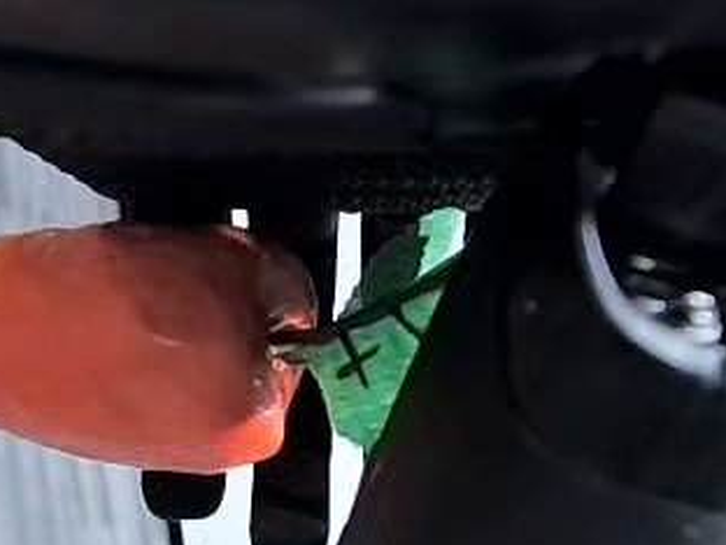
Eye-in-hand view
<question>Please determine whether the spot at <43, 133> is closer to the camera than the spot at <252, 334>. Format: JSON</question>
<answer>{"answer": true}</answer>
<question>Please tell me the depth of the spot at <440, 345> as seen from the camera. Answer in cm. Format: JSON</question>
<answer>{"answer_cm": 6.4}</answer>
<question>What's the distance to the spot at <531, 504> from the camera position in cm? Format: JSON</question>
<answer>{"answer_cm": 5.8}</answer>
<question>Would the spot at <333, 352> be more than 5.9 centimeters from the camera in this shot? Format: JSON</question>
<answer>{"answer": true}</answer>
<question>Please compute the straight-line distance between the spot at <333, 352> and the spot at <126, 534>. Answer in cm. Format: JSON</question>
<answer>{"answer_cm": 145.9}</answer>
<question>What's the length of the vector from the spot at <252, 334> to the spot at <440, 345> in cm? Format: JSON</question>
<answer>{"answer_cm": 5.4}</answer>
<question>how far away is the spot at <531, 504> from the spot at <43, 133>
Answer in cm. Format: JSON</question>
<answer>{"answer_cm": 5.4}</answer>
